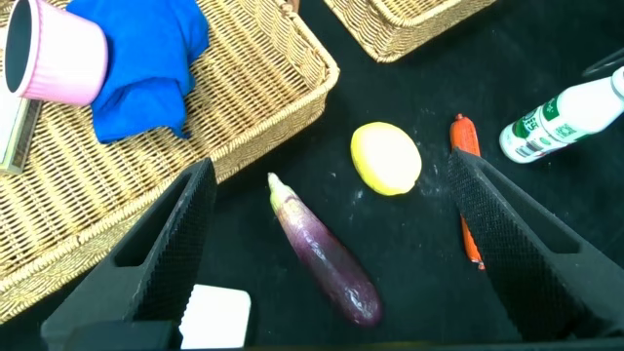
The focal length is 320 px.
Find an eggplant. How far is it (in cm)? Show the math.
Pixel: (324, 254)
Edge pixels: (268, 182), (376, 323)
Apparent size = √((376 - 268)² + (323 - 182)²) = 178 px
Physical size ≈ 16.7 cm
Distance = focal length · physical size / apparent size = 320 · 16.7 / 178 = 30.0 cm
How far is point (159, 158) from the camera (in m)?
0.320
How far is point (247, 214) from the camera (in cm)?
32.4
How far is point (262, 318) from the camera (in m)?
0.295
